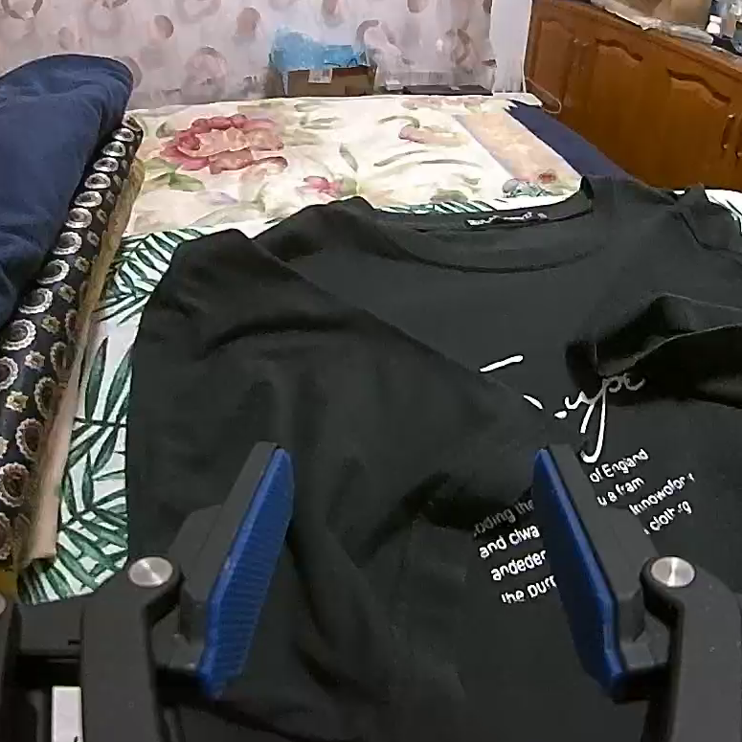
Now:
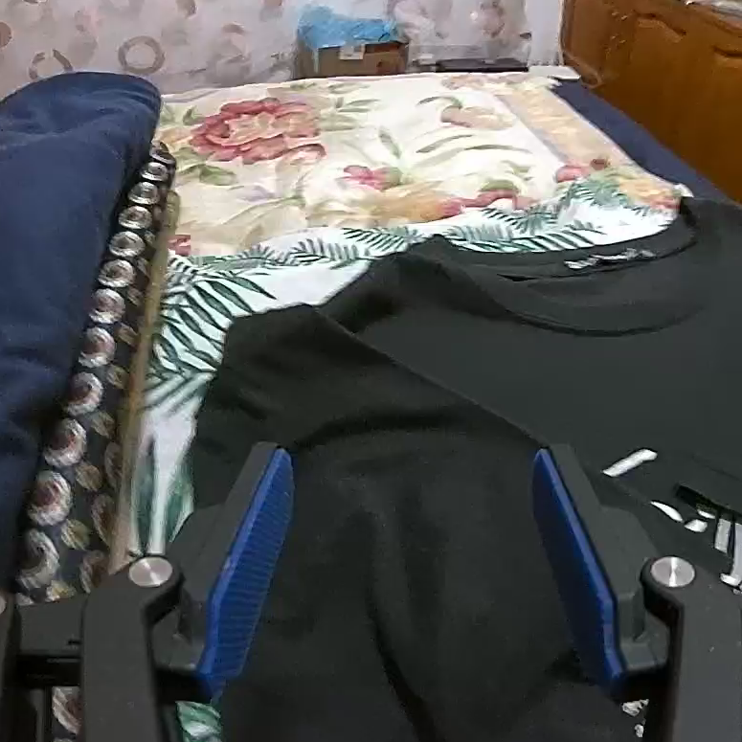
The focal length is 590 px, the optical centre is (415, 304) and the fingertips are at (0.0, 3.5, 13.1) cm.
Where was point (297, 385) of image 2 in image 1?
[226, 294]
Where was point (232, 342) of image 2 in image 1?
[175, 258]
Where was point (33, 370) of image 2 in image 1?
[20, 241]
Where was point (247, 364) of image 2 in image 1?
[185, 275]
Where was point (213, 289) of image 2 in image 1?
[167, 237]
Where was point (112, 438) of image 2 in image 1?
[59, 337]
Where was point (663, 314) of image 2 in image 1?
[549, 258]
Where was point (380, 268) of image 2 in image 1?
[302, 216]
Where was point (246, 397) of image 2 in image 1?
[183, 301]
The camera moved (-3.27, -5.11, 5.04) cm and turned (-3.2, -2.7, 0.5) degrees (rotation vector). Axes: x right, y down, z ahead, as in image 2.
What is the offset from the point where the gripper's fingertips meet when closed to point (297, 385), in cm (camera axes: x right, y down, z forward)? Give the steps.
In image 1: (226, 294)
Lens distortion: small
With the camera's turn undone = (226, 294) rotated by (3.2, 2.7, -0.5) degrees = (256, 263)
Shift in y = 263 - 385 = -122 px
Pixels from centre = 263 - 304 = -41 px
Depth = (focal length * move down - pixels from centre * move ahead) / shift = (590 * (-5.11) - (-41) * 5.04) / (-122) = (-3014.9 - (-206.64)) / (-122) = -2808.26 / (-122) = 23.0 cm
Right of the camera = (x - centre x) * depth / focal length = (297 - 415) * 23.0 / 590 = -4.6 cm
Down from the camera = (y - centre y) * depth / focal length = (385 - 304) * 23.0 / 590 = 3.2 cm
From the fingertips = (right, down, depth) - fingertips = (-4.6, 3.2, 23.0) - (0.0, 3.5, 13.1) = (-4.6, -0.3, 9.9) cm
Would the fingertips close on that exact spot? no
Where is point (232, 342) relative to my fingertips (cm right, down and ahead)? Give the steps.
In image 1: (175, 258)
Lens distortion: significant, but it mostly cancels in the depth
With the camera's turn undone = (175, 258) rotated by (3.2, 2.7, -0.5) degrees = (205, 228)
Shift in y = 228 - 342 = -114 px
Pixels from centre = 228 - 304 = -76 px
Depth = (focal length * move down - pixels from centre * move ahead) / shift = (590 * (-5.11) - (-76) * 5.04) / (-114) = (-3014.9 - (-383.04)) / (-114) = -2631.86 / (-114) = 23.1 cm
Right of the camera ~ -7.5 cm
Down from the camera ~ 1.5 cm
From the fingertips = (right, down, depth) - fingertips = (-7.5, 1.5, 23.1) - (0.0, 3.5, 13.1) = (-7.5, -2.0, 10.0) cm
Would the fingertips close on that exact spot? no
